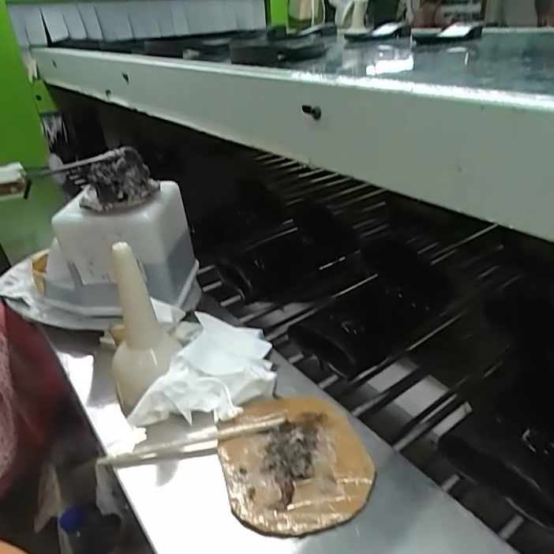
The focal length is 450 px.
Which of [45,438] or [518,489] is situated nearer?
[518,489]

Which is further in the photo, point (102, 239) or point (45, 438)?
point (45, 438)

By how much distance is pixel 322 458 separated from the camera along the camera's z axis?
0.450m

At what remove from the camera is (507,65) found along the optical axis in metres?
1.066

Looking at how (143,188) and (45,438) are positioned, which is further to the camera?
(45,438)

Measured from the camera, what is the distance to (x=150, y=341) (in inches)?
20.33

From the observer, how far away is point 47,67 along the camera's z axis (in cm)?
116.6

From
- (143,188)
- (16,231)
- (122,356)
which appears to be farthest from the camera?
(16,231)

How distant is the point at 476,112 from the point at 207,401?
1.316ft

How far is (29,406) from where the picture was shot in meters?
0.960

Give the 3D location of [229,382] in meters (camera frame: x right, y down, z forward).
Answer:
(-0.056, 0.123, 0.521)

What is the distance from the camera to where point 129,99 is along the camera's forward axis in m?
0.798

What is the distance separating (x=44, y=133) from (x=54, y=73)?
27.5 centimetres

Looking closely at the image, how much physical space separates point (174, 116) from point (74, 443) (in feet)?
2.235

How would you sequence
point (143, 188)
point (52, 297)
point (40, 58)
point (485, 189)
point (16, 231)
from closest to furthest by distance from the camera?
point (485, 189) < point (143, 188) < point (52, 297) < point (40, 58) < point (16, 231)

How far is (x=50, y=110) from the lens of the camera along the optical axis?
1366 millimetres

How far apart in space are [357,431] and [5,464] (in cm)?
82.2

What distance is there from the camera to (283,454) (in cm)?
45.1

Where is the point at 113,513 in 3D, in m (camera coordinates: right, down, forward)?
(-0.299, 0.431, 0.816)

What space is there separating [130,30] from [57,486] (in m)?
1.332

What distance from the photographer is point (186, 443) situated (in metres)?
0.470

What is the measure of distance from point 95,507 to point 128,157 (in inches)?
25.90

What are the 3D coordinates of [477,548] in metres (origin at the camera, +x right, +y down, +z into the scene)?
(0.174, 0.235, 0.388)
